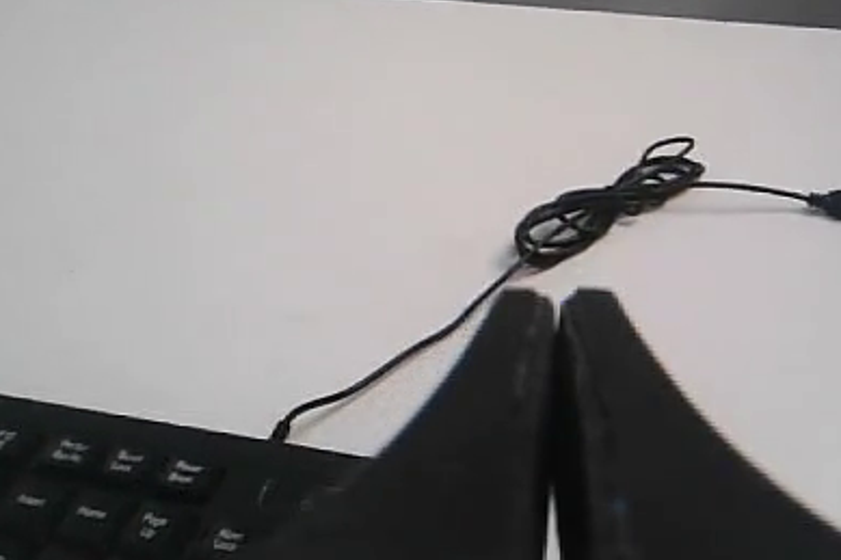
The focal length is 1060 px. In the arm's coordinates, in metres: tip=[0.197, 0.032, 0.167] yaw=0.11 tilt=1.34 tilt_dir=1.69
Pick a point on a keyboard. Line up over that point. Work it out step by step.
Keyboard: pixel (48, 532)
Going straight down, the gripper lands: below the image
Gap right in the image ~ -0.124 m
Gap up in the image ~ 0.089 m
Image right, in the arm's axes = (cos(yaw), sin(yaw)) = (cos(0.11), sin(0.11)) = (0.994, 0.110)
Image up, in the arm's axes = (-sin(yaw), cos(yaw)) = (-0.110, 0.994)
Move = gap right * image right + gap up * image up = -0.124 * (0.994, 0.110) + 0.089 * (-0.110, 0.994) = (-0.133, 0.075) m
New position = tip + move = (0.197, 0.032) + (-0.133, 0.075) = (0.064, 0.107) m
Distance to move = sqrt((-0.133)**2 + 0.075**2) = 0.153 m
Already lined up (within 0.02 m)? 0.153 >= 0.02, so no
